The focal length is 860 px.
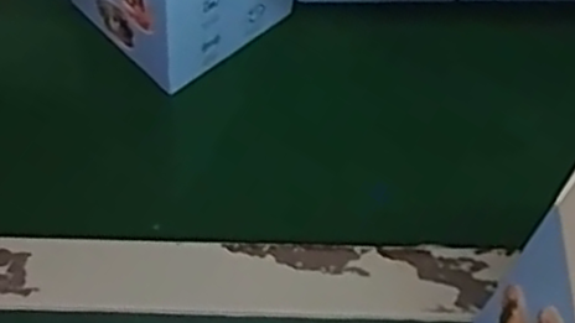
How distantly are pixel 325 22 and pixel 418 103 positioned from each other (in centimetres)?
9.5

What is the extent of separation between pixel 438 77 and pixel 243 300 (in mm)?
266

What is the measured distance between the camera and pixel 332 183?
68.1 centimetres

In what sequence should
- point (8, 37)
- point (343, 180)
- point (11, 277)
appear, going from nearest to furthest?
point (11, 277) → point (8, 37) → point (343, 180)

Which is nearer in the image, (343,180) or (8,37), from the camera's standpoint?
(8,37)

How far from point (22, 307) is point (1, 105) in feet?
0.811

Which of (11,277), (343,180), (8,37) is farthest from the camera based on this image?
(343,180)

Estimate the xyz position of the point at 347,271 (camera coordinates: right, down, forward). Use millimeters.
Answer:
(30, 57, 453)

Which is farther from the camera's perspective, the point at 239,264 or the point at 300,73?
the point at 300,73

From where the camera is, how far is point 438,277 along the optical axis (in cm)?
45.7

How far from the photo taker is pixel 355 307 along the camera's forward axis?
0.446m

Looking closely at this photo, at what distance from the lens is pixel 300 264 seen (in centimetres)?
45.3

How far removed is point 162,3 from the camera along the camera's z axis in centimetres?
44.8

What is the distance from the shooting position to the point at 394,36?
62.3 centimetres

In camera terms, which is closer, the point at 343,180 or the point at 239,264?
the point at 239,264

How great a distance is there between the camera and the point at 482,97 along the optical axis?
638 mm

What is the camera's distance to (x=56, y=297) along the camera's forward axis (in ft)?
1.426

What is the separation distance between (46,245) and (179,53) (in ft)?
0.437

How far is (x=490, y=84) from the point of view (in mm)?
634

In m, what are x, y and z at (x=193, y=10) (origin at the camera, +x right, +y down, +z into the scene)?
(-0.052, -0.084, 0.471)

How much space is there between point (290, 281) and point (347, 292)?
29 mm

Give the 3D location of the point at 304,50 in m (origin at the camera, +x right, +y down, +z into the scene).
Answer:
(0.011, -0.080, 0.620)

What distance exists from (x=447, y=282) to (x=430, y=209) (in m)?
0.231
